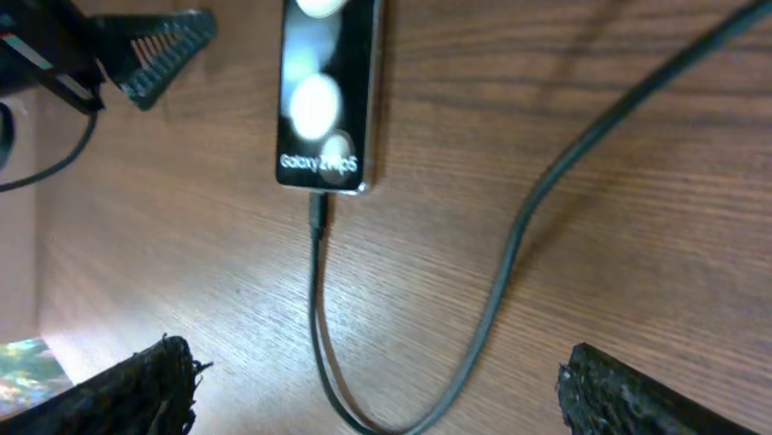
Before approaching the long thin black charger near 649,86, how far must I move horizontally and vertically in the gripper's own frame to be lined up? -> 82 mm right / 58 mm up
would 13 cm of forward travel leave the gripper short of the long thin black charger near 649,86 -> No
